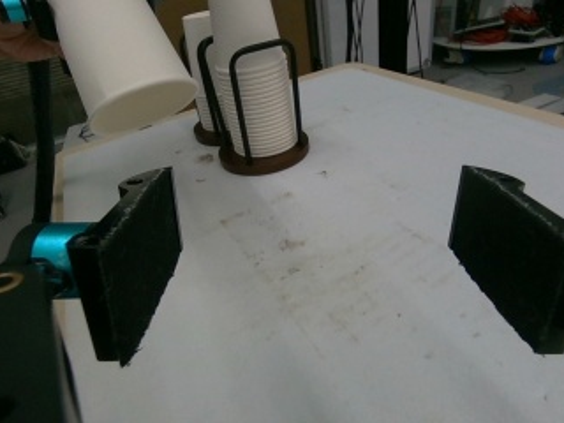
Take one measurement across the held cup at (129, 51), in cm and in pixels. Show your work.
True size: about 5.7 cm
Endpoints: (71, 72), (168, 38)
Size in the image = sqrt((168 - 71)^2 + (72 - 38)^2) = 103 px
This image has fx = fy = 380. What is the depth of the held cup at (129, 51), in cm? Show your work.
Depth = focal length * true size / size in the image = 380 * 5.7 / 103 = 21.0 cm
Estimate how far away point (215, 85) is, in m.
0.457
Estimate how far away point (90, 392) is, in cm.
22.7
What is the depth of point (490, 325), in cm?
22.4
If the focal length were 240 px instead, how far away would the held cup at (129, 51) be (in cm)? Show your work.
Depth = focal length * true size / size in the image = 240 * 5.7 / 103 = 13.3 cm
